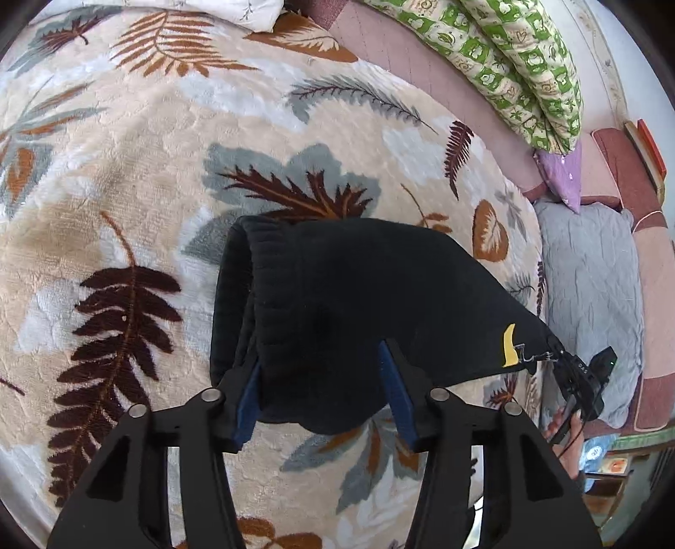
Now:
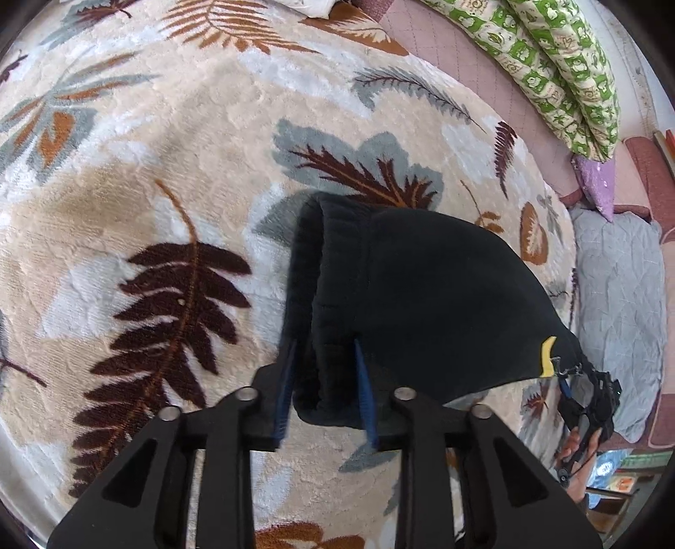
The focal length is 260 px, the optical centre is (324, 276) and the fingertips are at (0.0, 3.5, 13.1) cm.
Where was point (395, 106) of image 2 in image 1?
[331, 116]
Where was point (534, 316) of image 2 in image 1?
[494, 311]
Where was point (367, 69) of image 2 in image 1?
[306, 81]
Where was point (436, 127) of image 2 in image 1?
[376, 133]
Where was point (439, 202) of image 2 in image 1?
[375, 208]
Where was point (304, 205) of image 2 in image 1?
[230, 225]
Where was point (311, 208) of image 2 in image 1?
[235, 231]
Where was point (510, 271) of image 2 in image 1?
[461, 270]
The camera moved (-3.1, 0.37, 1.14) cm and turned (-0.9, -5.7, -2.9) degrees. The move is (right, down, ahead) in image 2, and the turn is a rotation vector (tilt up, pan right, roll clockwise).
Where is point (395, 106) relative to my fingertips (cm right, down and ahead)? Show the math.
Same point in image 1: (331, 116)
Lens distortion: too large to triangulate
Depth by eye ~ 20.5 cm
Right of the camera ~ 6.8 cm
Down from the camera ~ -16.4 cm
Offset = (right, down, depth) - fingertips = (6.8, -16.4, 20.5) - (0.0, 3.5, 13.1) = (6.8, -19.9, 7.4) cm
Would the fingertips close on that exact spot? no
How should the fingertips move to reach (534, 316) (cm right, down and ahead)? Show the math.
Same point in image 1: (494, 311)
Lens distortion: too large to triangulate
Depth by eye ~ 19.0 cm
Right of the camera ~ 20.5 cm
Down from the camera ~ 3.8 cm
Offset = (right, down, depth) - fingertips = (20.5, 3.8, 19.0) - (0.0, 3.5, 13.1) = (20.5, 0.3, 5.9) cm
Would the fingertips close on that exact spot? no
